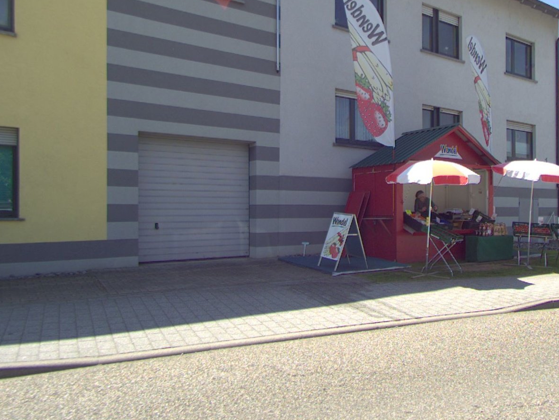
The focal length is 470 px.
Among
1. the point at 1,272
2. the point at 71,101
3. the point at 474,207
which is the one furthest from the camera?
the point at 474,207

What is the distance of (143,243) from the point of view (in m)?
9.41

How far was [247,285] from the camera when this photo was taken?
7089 millimetres

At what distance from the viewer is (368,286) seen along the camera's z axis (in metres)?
7.24

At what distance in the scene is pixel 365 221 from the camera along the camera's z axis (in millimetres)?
10167

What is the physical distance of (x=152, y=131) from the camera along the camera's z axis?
30.6 feet

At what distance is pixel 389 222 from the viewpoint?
32.1 feet

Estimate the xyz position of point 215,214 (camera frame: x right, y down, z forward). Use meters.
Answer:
(-1.35, 0.08, 10.15)

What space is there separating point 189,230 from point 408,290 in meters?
4.83

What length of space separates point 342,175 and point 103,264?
571 cm

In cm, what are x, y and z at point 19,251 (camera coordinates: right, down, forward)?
(-424, 66, 803)

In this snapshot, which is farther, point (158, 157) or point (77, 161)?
point (158, 157)

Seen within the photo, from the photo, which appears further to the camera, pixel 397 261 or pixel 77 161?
pixel 397 261

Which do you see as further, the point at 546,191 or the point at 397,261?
the point at 546,191

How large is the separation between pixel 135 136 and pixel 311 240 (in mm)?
4371

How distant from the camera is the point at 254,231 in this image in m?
10.2

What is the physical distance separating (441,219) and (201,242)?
5326 millimetres

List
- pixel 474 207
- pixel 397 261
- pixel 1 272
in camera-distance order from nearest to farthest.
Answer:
pixel 1 272 → pixel 397 261 → pixel 474 207

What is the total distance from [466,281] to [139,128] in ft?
21.3

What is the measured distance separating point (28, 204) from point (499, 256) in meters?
9.68

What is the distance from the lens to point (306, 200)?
10.8 m

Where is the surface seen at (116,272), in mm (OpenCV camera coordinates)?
(-2707, 1010, 8070)

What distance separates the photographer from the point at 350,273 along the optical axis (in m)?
8.20
